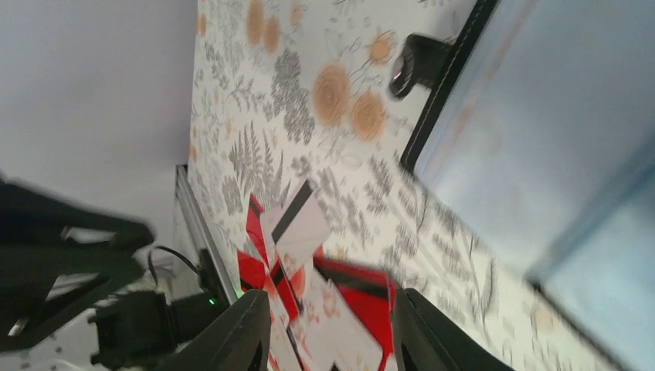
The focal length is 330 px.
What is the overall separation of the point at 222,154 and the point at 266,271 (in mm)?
172

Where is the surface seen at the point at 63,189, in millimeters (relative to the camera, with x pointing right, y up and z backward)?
(-470, -2, -581)

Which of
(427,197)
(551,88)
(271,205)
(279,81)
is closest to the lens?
(551,88)

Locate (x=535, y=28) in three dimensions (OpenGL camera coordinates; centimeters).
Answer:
(7.0, 5.4, -11.1)

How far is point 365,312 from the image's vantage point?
0.21 m

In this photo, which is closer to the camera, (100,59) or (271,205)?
(271,205)

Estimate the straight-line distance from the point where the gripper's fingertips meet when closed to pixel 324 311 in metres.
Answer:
0.17

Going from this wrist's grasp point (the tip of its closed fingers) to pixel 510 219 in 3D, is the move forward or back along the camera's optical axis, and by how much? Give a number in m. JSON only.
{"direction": "forward", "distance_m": 0.028}

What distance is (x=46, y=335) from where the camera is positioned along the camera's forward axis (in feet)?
0.57

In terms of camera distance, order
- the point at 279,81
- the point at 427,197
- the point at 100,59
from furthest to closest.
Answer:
the point at 100,59, the point at 279,81, the point at 427,197

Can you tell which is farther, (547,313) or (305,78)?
(305,78)

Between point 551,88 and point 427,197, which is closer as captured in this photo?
point 551,88

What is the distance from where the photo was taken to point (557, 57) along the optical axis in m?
0.11

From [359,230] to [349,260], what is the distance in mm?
26

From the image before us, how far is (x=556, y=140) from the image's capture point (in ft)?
0.35

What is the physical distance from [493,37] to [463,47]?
0.58 inches

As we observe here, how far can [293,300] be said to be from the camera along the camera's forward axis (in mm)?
297

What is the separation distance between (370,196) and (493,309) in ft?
0.29

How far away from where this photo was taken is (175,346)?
0.43 m

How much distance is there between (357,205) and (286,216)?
0.10 m

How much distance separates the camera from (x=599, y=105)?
0.322 ft

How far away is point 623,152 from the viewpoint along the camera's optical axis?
0.312 feet

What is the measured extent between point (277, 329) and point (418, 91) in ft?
0.89

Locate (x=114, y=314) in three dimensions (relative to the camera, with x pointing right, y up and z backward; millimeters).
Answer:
(-262, -154, -401)

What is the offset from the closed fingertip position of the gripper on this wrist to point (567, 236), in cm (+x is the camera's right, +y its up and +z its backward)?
(7.8, 1.8, -1.4)

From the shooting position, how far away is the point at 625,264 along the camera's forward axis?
0.10 m

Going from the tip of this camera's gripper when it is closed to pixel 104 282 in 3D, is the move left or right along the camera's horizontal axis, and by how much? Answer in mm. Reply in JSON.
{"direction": "left", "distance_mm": 119}
